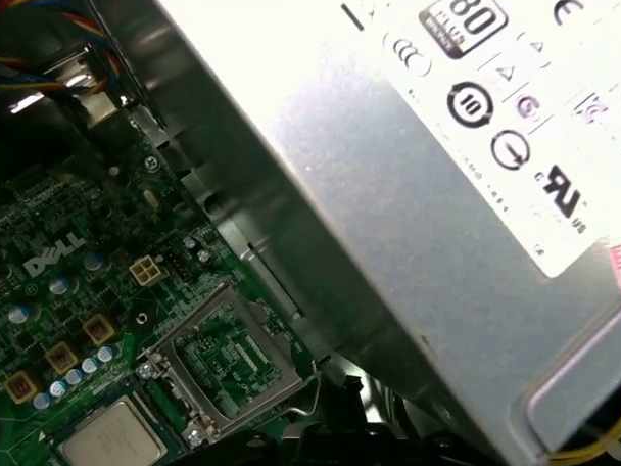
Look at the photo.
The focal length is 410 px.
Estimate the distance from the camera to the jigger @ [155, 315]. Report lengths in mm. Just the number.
Not in the image.

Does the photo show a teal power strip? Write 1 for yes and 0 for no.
0

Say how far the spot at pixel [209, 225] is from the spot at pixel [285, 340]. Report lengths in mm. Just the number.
64

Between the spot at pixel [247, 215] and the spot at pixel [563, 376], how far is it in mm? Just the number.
96

